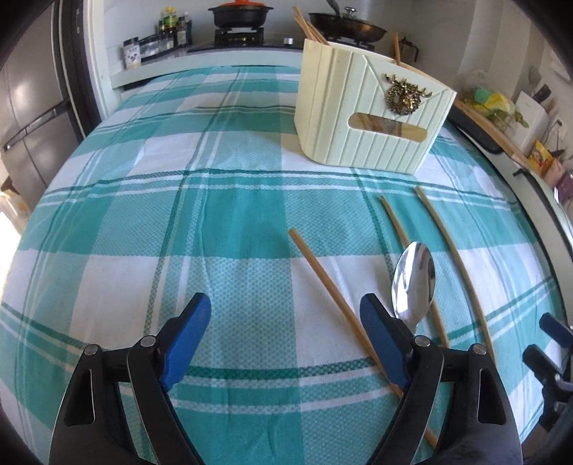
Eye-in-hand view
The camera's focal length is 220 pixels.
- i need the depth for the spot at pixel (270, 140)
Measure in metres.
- 0.242 m
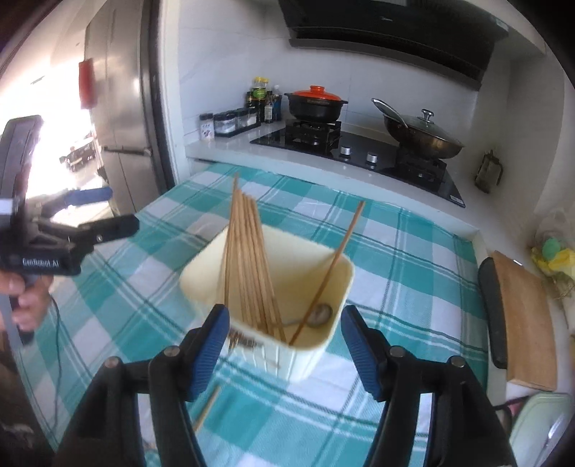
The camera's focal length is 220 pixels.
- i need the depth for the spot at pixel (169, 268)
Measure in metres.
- 0.372 m
